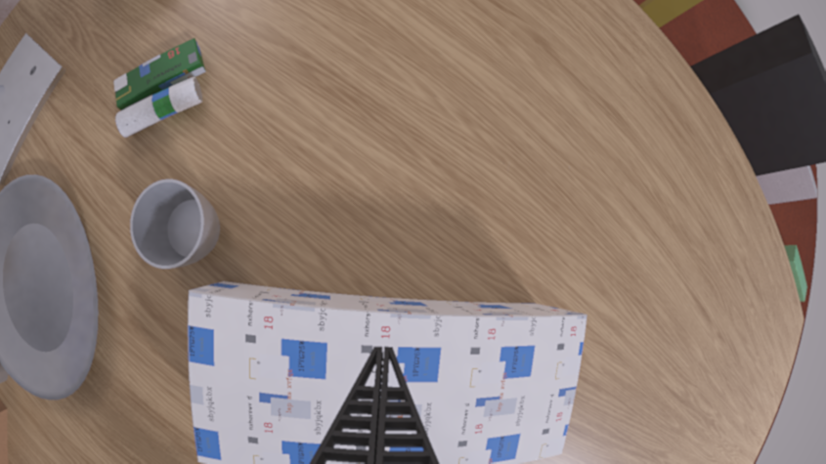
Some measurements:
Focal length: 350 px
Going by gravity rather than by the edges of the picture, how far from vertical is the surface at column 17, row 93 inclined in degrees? About 90°
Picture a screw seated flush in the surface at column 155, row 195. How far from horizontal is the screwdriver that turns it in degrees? About 3°
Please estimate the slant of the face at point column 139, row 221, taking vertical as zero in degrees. About 1°
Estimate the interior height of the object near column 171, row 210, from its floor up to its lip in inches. About 1.7 inches
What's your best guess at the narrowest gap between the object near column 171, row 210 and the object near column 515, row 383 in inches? About 0.7 inches
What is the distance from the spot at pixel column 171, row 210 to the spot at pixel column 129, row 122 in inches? About 3.0 inches
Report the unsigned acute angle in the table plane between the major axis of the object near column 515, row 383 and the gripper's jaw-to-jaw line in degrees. About 5°
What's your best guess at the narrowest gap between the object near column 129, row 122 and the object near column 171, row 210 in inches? About 2.5 inches
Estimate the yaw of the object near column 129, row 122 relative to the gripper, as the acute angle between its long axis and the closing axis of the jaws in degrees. About 21°
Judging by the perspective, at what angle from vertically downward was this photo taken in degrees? About 14°
